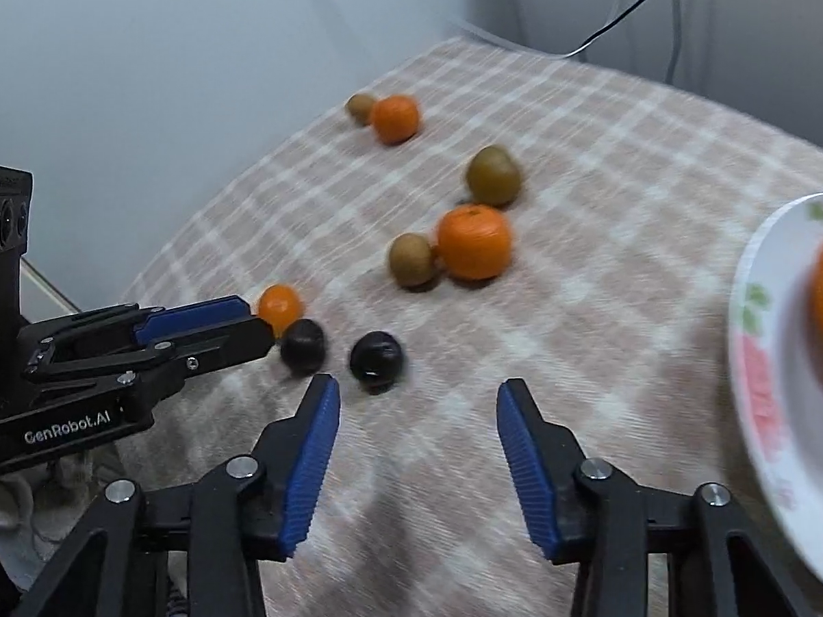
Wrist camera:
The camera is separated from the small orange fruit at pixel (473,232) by 188 mm.
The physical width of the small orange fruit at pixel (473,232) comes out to 34 mm.
